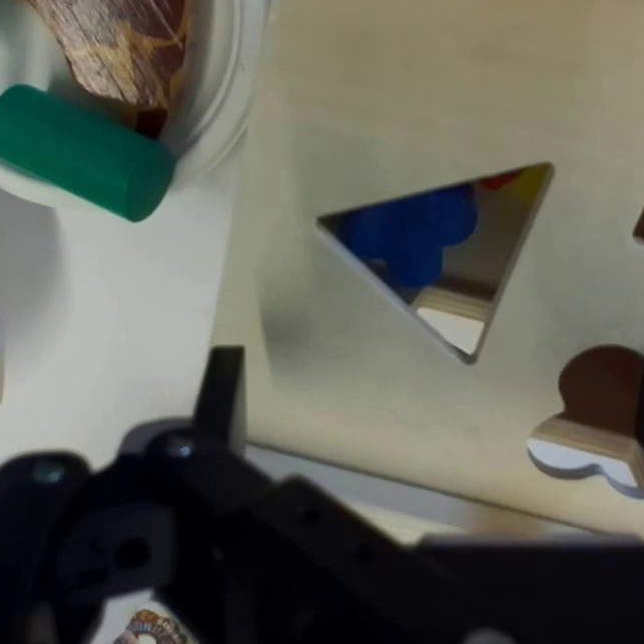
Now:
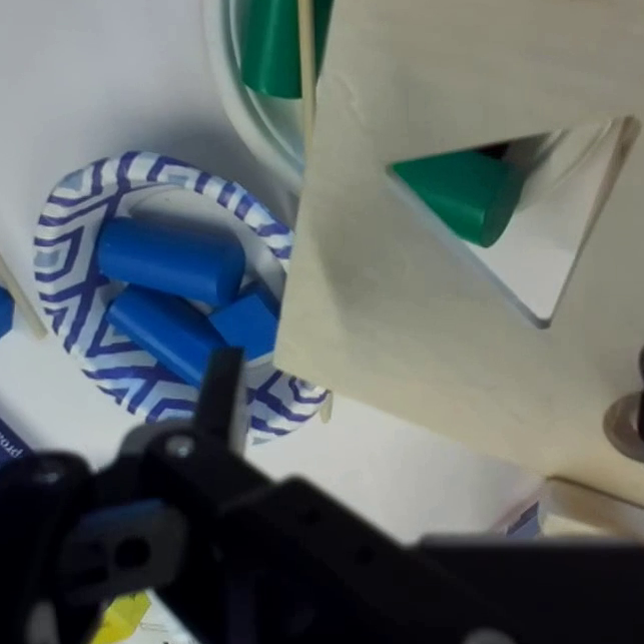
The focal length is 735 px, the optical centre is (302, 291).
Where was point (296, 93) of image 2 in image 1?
out of view
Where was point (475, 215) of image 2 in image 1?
[119, 186]
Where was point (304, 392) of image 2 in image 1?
out of view
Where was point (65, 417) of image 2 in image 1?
out of view
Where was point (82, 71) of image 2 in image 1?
out of view
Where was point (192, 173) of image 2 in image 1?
out of view
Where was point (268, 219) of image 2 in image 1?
out of view
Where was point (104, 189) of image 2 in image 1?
out of view
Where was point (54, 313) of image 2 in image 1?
out of view
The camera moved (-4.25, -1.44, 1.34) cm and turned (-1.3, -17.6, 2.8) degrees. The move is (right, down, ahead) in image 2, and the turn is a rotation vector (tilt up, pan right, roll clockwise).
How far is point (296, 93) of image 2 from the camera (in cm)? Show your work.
In image 1: out of view, so can't triangulate
Estimated depth: about 26.3 cm
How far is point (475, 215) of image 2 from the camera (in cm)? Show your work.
In image 1: (119, 186)
Lens distortion: small
Corrected for the turn = (119, 186) rotated by (1.3, 17.6, -2.8) degrees = (343, 175)
Disparity in x = 343 - 475 = -132 px
Pixels from centre = 343 - 302 = 41 px
Depth = (focal length * move right - pixels from centre * move ahead) / disparity = (735 * (-4.25) - 41 * 1.34) / (-132) = (-3123.75 - 54.94) / (-132) = -3178.69 / (-132) = 24.1 cm
